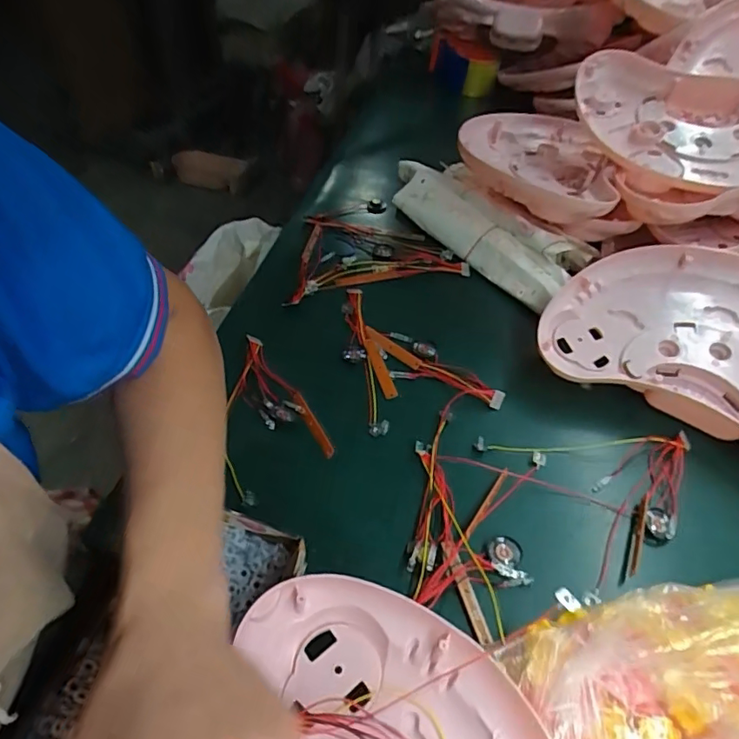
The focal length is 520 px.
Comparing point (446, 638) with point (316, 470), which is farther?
point (316, 470)

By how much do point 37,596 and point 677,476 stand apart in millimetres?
502

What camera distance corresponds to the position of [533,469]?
483 mm

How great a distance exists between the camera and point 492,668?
311 millimetres

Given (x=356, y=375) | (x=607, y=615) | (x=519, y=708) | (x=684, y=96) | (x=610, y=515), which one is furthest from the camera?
(x=684, y=96)

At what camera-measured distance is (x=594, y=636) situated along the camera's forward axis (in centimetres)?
33.5

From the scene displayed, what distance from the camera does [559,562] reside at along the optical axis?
415mm

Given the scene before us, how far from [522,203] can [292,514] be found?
0.443 meters

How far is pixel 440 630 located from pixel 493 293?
42.0 cm

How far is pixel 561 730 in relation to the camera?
301 mm

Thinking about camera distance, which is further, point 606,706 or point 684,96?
point 684,96

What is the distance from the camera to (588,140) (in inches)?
30.71

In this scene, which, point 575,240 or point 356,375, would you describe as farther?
point 575,240

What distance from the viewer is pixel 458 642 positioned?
1.056ft

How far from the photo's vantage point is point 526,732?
0.972 ft

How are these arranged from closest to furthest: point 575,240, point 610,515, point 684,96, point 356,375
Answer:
point 610,515 < point 356,375 < point 575,240 < point 684,96

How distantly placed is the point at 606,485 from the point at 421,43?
1074 millimetres

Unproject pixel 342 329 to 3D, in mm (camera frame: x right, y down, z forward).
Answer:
(-30, -45, 592)

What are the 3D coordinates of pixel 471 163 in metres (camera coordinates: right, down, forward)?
(0.130, -0.263, 0.664)

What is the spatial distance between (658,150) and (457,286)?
12.94 inches

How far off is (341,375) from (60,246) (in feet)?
1.083

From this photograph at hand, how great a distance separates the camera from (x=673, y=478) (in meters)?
0.479

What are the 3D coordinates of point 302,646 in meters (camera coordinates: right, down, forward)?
(-0.043, 0.177, 0.333)
